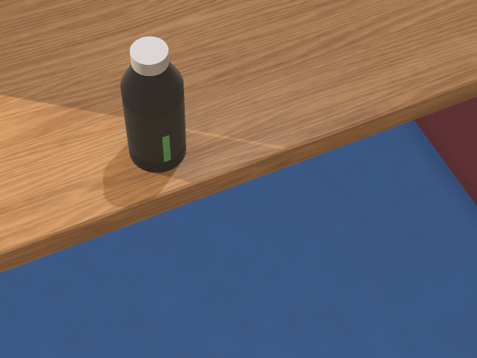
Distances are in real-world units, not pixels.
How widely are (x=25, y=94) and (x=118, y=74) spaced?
8.9 centimetres

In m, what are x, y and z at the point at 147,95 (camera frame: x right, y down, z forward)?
(-0.072, -0.066, 0.672)

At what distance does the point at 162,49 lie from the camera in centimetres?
66.0

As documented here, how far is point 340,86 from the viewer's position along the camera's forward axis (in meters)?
0.814

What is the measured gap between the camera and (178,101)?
27.14 inches

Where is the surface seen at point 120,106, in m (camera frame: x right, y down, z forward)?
(-0.110, -0.068, 0.793)

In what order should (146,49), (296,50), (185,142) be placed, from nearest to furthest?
1. (146,49)
2. (185,142)
3. (296,50)

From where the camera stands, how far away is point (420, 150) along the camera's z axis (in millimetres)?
1631

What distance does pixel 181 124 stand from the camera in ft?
2.358

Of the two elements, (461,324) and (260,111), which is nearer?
(260,111)

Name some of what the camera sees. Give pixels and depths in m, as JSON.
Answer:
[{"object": "bottle", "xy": [153, 107], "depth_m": 0.678}]

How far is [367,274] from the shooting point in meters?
1.476

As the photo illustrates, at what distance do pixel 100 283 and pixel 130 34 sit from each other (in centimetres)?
69.9

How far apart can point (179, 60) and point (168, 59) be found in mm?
166

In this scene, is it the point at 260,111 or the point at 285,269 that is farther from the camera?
the point at 285,269

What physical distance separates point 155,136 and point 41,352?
2.571 feet

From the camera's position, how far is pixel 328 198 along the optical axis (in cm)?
156.3

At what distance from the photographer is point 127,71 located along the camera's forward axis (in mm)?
682
